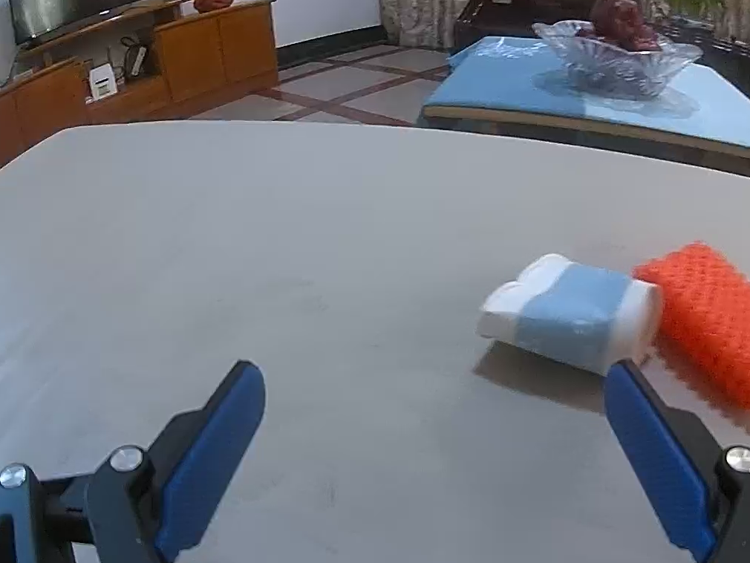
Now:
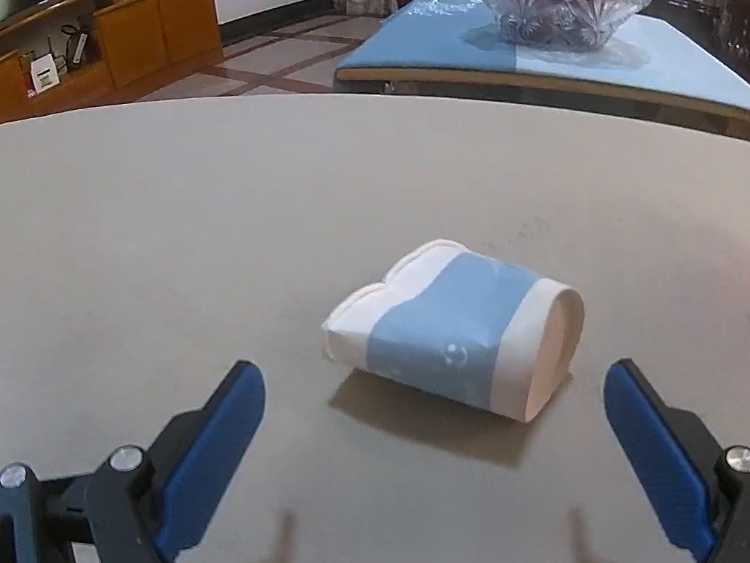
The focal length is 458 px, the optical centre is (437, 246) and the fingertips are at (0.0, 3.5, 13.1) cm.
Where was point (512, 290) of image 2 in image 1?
[614, 287]
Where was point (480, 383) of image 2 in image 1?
[598, 347]
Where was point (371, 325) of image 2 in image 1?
[518, 309]
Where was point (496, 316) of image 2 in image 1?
[608, 303]
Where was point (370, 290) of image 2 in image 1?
[510, 286]
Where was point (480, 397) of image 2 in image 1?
[595, 361]
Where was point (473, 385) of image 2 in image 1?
[593, 349]
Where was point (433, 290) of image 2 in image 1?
[556, 287]
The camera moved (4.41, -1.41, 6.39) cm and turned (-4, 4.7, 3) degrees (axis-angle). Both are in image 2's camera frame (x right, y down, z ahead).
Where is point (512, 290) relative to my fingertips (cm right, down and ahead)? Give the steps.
In image 1: (614, 287)
Lens distortion: too large to triangulate
Estimated depth ≈ 15.3 cm
Right of the camera = (x - centre x) · depth / focal length = (512 - 437) · 15.3 / 458 = 2.5 cm
Down from the camera = (y - centre y) · depth / focal length = (290 - 246) · 15.3 / 458 = 1.5 cm
Offset = (right, down, depth) - fingertips = (2.5, 1.5, 15.3) - (0.0, 3.5, 13.1) = (2.5, -2.0, 2.2) cm
Between the fingers? no
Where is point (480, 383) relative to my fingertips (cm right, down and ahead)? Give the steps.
In image 1: (598, 347)
Lens distortion: too large to triangulate
Estimated depth ≈ 13.7 cm
Right of the camera = (x - centre x) · depth / focal length = (480 - 437) · 13.7 / 458 = 1.3 cm
Down from the camera = (y - centre y) · depth / focal length = (383 - 246) · 13.7 / 458 = 4.1 cm
Offset = (right, down, depth) - fingertips = (1.3, 4.1, 13.7) - (0.0, 3.5, 13.1) = (1.3, 0.6, 0.6) cm
Between the fingers? yes
